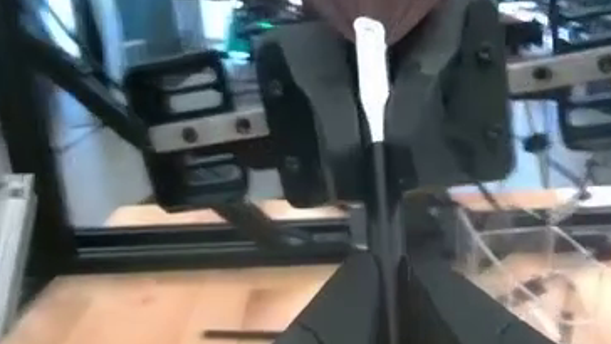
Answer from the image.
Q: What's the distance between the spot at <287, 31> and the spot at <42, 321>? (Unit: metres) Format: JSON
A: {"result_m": 0.413}
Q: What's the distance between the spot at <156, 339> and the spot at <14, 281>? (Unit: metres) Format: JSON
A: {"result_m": 0.146}
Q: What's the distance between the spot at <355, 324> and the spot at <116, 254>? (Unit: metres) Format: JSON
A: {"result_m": 0.519}
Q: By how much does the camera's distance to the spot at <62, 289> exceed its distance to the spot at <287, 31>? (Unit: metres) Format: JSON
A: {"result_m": 0.358}
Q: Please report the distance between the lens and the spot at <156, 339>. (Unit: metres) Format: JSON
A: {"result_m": 0.437}
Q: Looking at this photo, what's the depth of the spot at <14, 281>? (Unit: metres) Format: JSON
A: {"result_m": 0.482}
